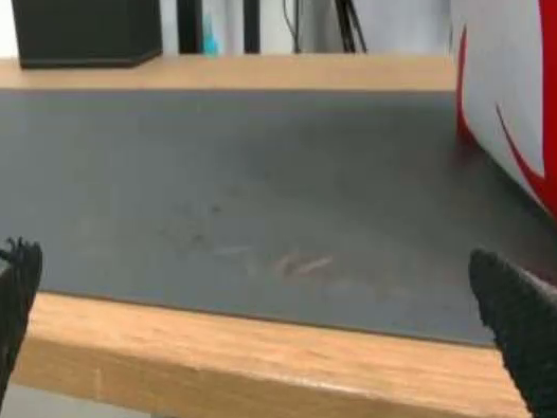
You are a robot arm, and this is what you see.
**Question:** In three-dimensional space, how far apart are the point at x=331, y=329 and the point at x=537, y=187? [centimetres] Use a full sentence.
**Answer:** Taking depth into account, the point at x=331, y=329 and the point at x=537, y=187 are 11.6 centimetres apart.

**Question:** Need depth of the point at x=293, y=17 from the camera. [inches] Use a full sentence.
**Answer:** The point at x=293, y=17 is at a depth of 76.7 inches.

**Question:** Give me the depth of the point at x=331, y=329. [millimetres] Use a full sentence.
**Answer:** In camera coordinates, the point at x=331, y=329 has a depth of 230 millimetres.

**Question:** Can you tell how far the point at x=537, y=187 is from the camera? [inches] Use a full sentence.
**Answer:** From where the picture was taken, the point at x=537, y=187 is about 10.5 inches away.

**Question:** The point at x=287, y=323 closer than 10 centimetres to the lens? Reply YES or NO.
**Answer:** NO

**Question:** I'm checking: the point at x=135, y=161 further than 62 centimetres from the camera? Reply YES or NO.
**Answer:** NO

